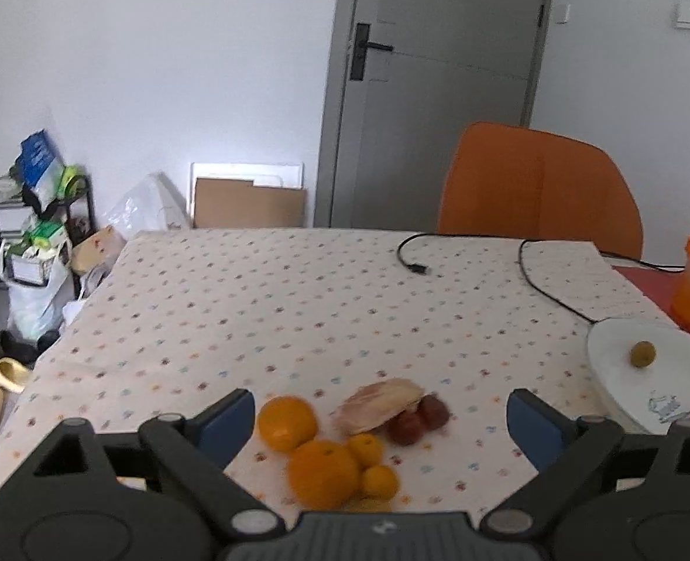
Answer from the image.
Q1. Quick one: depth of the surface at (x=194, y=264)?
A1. 47.7cm.

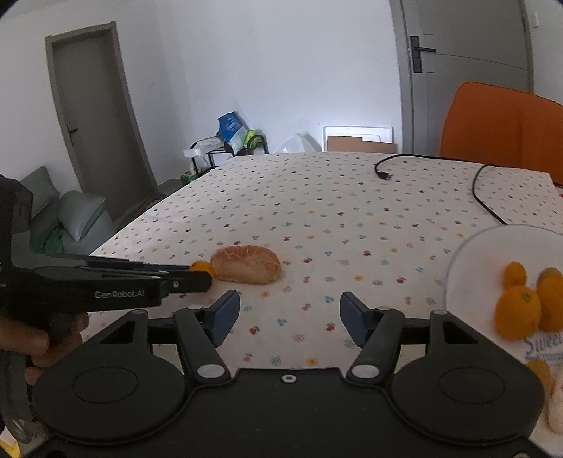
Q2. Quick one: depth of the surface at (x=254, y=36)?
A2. 145.1cm.

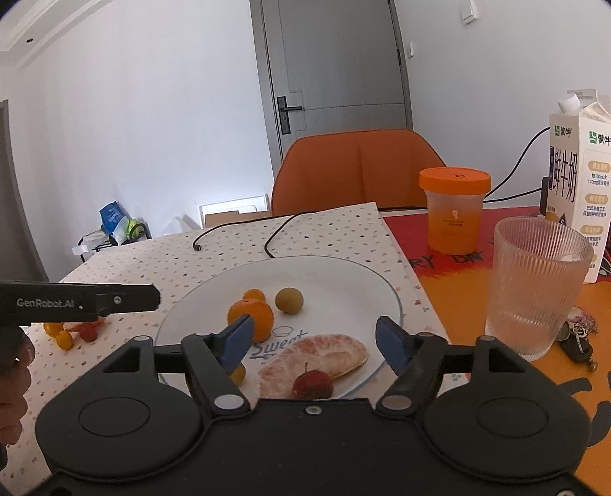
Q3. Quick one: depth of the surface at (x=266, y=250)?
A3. 41.3cm.

